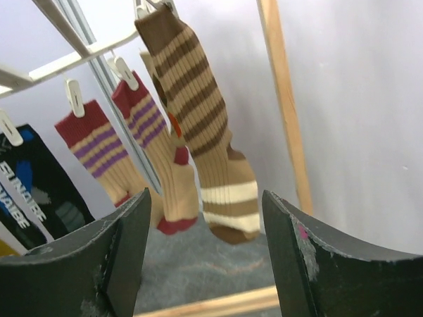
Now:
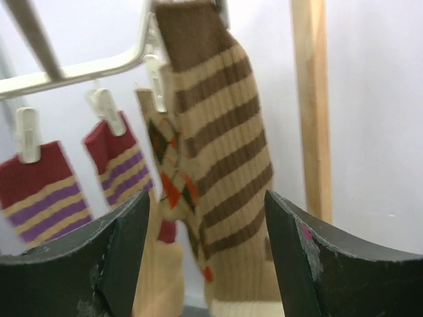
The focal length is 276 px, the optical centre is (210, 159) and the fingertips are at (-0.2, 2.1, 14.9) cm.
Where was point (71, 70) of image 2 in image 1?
[94, 47]
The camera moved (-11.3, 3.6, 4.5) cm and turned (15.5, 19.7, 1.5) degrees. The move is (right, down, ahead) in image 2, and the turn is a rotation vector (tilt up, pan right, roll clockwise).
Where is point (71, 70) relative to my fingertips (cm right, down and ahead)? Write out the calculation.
Match in image 1: (94, 47)
Lens distortion: small
Without the rotation = (94, 47) rotated by (-15.5, -19.7, -1.5) degrees = (-29, 117)
Parallax in x = -29 - 71 = -100 px
Pixels from centre = -29 - 210 = -239 px
Depth = (focal length · move right - pixels from centre · move ahead) / parallax = (276 · (-11.3) - (-239) · 4.5) / (-100) = (-3118.8 - (-1075.5)) / (-100) = -2043.3 / (-100) = 20.4 cm
Right of the camera ≈ -10.4 cm
Down from the camera ≈ -6.7 cm
From the fingertips = (right, down, depth) - fingertips = (-10.4, -6.7, 20.4) - (-0.2, 2.1, 14.9) = (-10.2, -8.8, 5.5) cm
Would closing now pinch that exact spot? no
